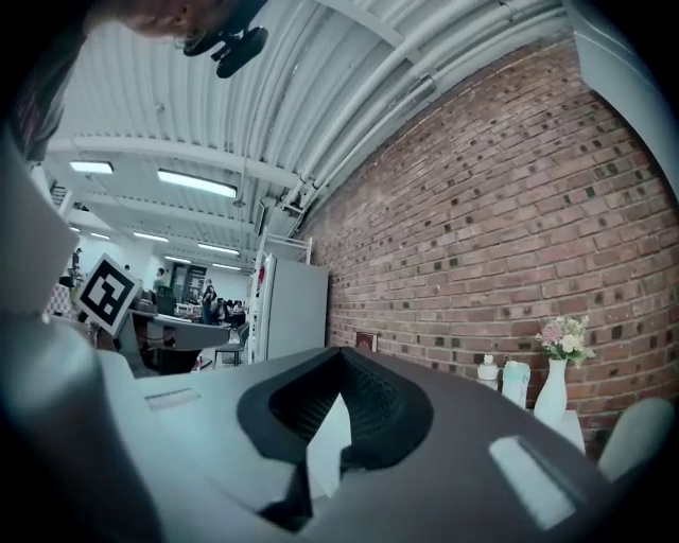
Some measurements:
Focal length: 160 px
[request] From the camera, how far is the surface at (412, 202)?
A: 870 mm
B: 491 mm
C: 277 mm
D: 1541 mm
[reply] A
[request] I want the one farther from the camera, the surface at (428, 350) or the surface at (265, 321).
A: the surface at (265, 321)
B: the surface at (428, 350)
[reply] A
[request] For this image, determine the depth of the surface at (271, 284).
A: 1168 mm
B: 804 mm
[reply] A
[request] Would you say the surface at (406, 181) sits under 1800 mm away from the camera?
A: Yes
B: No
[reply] A
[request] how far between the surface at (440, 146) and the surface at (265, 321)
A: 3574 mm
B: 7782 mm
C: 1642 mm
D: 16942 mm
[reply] C
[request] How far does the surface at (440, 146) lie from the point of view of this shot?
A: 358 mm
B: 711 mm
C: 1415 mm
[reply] B
